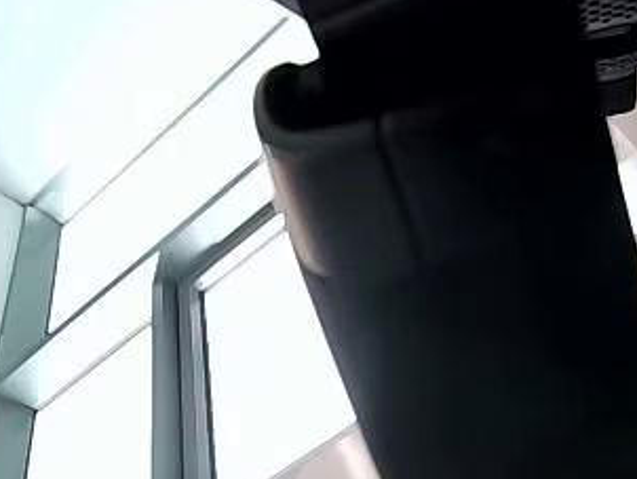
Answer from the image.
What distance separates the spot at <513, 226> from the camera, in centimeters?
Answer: 4.8 cm
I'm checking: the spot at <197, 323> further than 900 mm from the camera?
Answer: yes
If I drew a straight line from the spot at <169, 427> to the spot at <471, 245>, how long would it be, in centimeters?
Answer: 152.0 cm
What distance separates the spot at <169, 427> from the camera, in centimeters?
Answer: 146.8 cm
